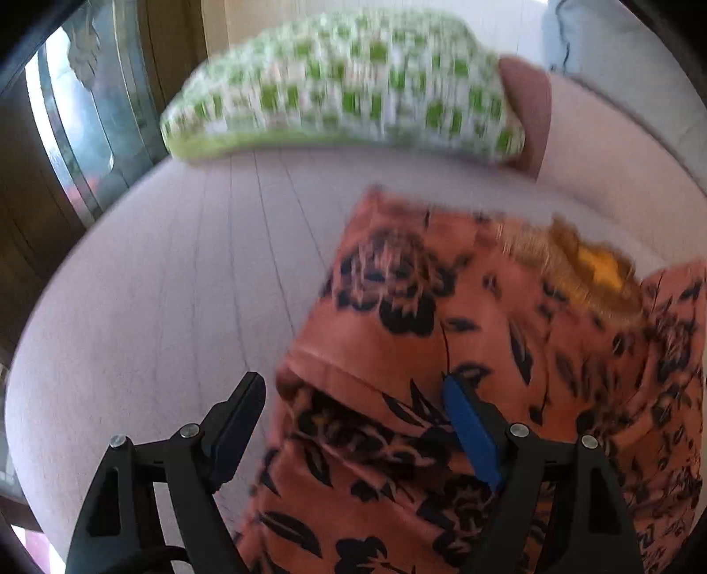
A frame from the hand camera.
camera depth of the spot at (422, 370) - 11 centimetres
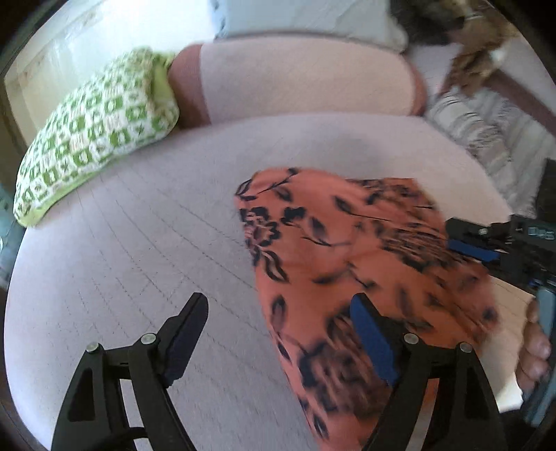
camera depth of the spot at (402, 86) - 45 centimetres
